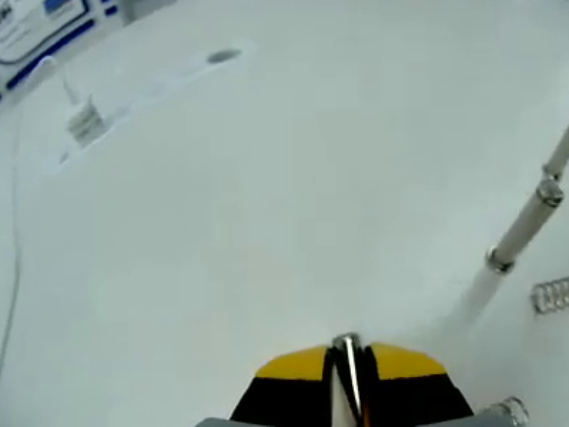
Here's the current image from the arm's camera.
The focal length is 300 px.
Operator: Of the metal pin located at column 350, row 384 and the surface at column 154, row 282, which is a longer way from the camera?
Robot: surface at column 154, row 282
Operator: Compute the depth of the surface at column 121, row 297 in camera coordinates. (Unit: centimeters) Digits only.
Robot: 15.7
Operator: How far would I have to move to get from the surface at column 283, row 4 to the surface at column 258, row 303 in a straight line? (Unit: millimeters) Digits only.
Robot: 475
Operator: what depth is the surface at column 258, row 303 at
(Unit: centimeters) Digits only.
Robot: 14.1
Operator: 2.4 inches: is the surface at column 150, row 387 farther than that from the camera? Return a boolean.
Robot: True
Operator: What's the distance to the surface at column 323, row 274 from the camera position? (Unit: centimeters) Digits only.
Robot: 14.3
